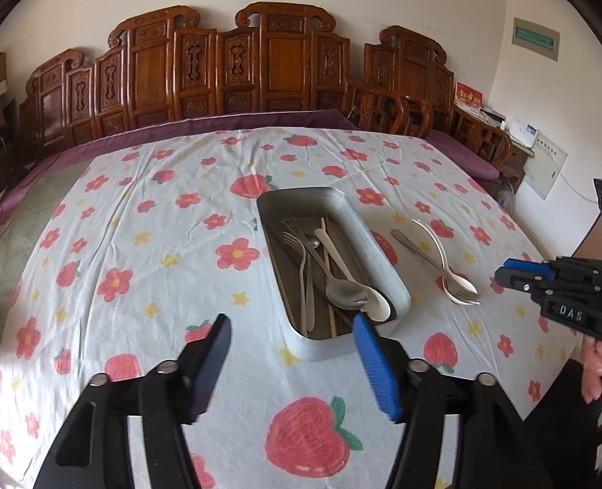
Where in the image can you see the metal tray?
[379, 258]

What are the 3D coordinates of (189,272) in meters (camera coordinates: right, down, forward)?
(-0.137, 0.034, 0.283)

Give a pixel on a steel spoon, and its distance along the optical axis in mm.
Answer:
(344, 293), 257 mm

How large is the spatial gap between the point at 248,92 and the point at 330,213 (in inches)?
41.95

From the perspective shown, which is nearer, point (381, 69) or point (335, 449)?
point (335, 449)

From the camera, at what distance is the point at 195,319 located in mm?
240

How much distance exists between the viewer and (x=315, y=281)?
291 mm

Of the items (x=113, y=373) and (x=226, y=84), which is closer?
(x=113, y=373)

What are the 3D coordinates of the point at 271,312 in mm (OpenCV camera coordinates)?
(-32, 73, 258)

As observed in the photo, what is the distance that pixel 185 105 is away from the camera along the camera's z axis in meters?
1.030

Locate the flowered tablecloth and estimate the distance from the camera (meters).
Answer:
(152, 242), 0.309 meters

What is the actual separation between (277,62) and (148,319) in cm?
129.1

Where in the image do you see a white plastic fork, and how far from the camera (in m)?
(462,291), 0.293 m

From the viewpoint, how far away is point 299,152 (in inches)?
21.37

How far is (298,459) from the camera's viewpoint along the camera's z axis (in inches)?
6.03

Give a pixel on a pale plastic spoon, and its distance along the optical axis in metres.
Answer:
(372, 301), 0.258 metres

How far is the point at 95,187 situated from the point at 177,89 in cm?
87.6

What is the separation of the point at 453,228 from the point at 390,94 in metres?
0.676

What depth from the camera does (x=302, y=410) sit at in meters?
0.187

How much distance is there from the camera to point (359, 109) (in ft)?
3.510

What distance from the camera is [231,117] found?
1.041 metres

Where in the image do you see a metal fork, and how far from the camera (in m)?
(435, 262), 0.335 m

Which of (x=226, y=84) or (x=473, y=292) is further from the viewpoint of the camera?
(x=226, y=84)
